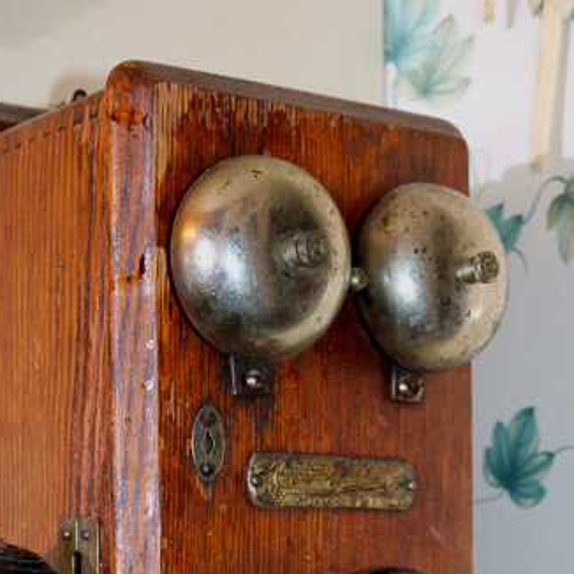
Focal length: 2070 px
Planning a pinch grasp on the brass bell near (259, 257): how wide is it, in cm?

6.7 centimetres wide.

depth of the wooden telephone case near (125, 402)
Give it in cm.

It's 68.7 centimetres away.

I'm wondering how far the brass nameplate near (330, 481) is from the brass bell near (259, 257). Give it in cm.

Just about 9.4 centimetres.

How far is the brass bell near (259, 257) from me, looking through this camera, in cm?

Around 67.3 centimetres.

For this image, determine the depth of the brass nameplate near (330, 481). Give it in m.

It's about 0.729 metres away.

